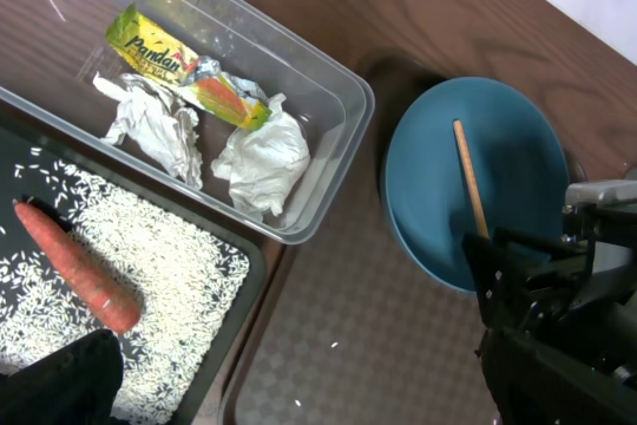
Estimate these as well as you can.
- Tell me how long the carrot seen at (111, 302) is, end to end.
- 12.8 cm.
